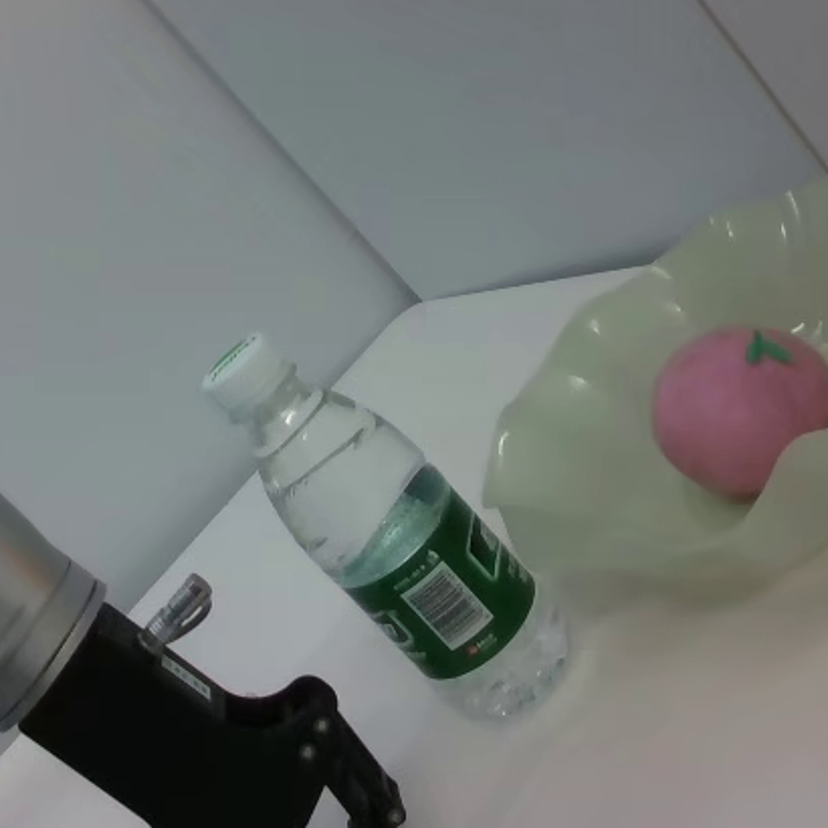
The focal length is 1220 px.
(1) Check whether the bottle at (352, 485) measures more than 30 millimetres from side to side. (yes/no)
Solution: yes
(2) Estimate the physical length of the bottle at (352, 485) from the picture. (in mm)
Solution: ~180 millimetres
